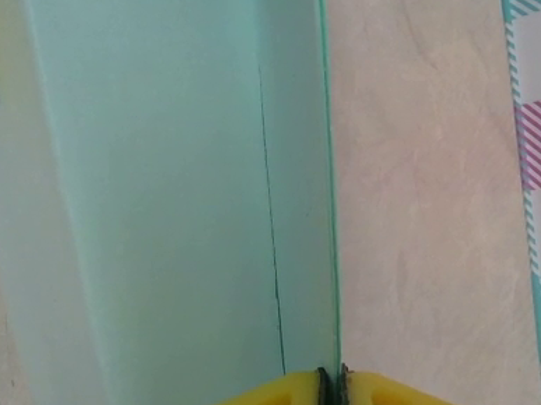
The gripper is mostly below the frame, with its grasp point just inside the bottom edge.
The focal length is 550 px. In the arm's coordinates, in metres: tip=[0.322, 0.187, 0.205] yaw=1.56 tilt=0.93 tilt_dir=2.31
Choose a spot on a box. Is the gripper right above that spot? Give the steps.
Box: pixel (150, 166)
Where the gripper would land: (15, 322)
Offset right in the image ≈ -0.027 m (measured parallel to the ground, though from here the point appears right of the landing spot)
Offset up in the image ≈ 0.040 m
Image right, in the arm's axes = (cos(yaw), sin(yaw)) = (cos(1.56), sin(1.56)) = (0.011, 1.000)
Image up, in the arm's axes = (-sin(yaw), cos(yaw)) = (-1.000, 0.011)
Move = offset right × image right + offset up × image up = -0.027 × (0.011, 1.000) + 0.040 × (-1.000, 0.011) = (-0.040, -0.027) m
Target = tip + move = (0.322, 0.187) + (-0.040, -0.027) = (0.282, 0.160) m
Length of the move = √((-0.040)² + (-0.027)²) = 0.048 m
Lined up (within 0.02 m)? 0.048 ≥ 0.02, so no
